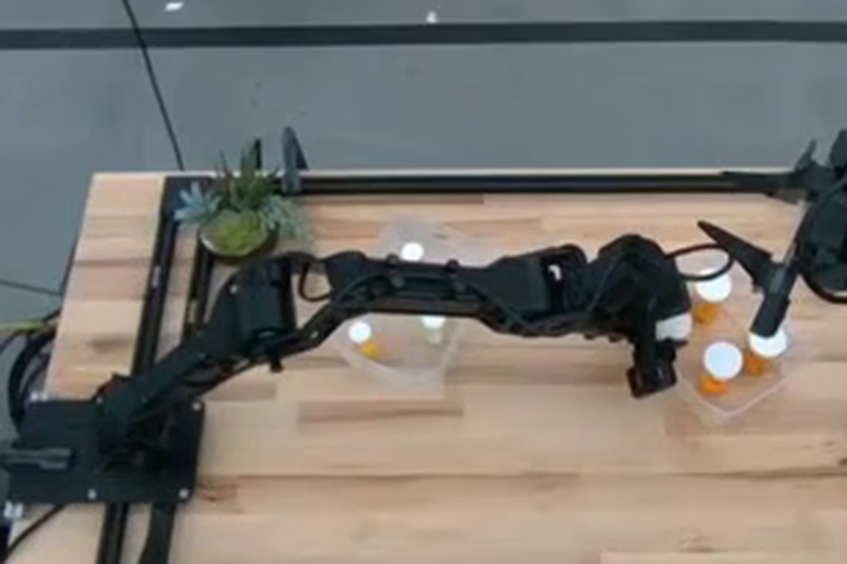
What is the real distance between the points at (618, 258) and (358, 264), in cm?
24.4
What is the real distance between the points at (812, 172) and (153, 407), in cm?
66.0
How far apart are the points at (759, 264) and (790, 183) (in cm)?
7.3
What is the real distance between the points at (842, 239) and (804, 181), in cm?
7.9
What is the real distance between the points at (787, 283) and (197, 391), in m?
0.565
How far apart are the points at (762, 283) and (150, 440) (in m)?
0.632
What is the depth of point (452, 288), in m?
0.816
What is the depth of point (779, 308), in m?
0.719
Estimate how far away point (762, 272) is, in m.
0.729
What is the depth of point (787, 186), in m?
0.737
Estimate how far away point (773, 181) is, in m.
0.746
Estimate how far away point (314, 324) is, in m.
0.762
